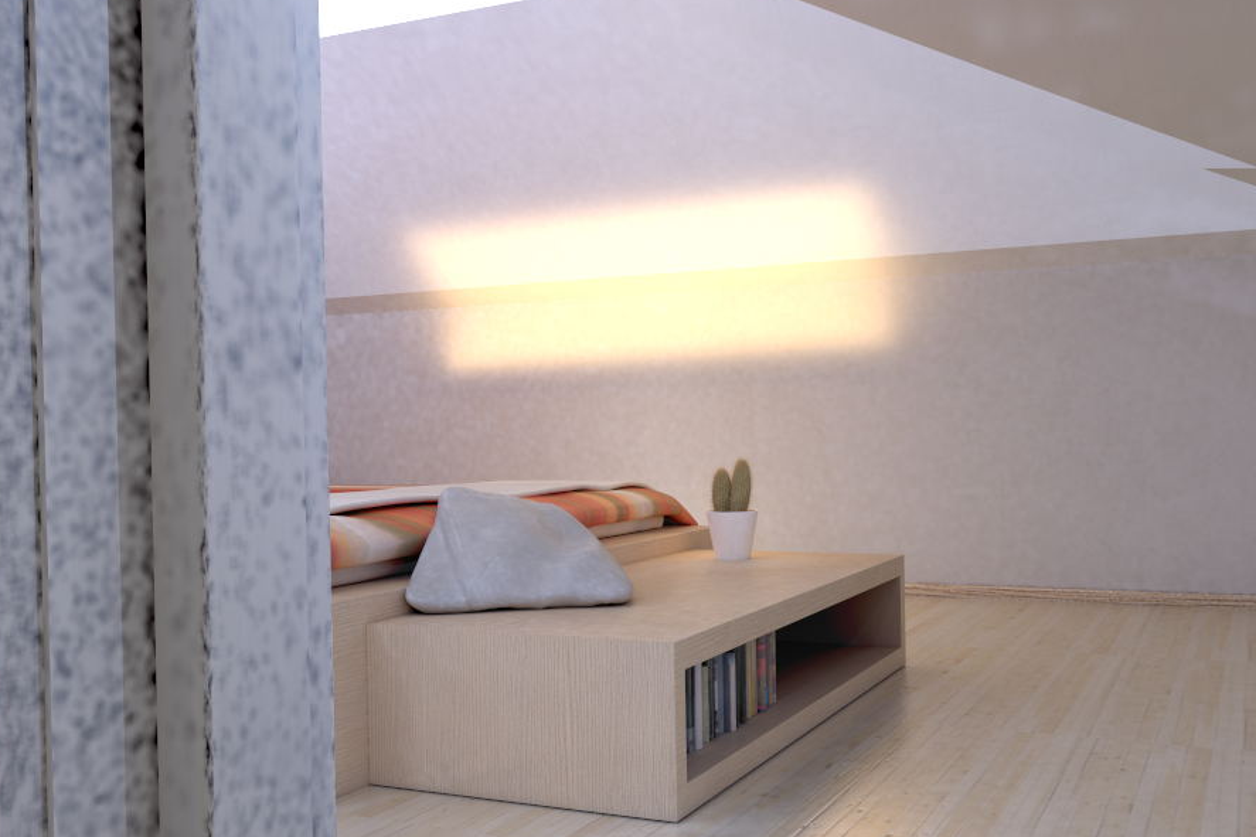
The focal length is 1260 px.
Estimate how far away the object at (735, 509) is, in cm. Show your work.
Edge pixels: (721, 468), (737, 560)
Real size ≈ 25.7 cm
Apparent size = √((737 − 721)² + (560 − 468)²) = 93 px
Distance = focal length × real size / apparent size = 1260 × 25.7 / 93 = 348.2 cm
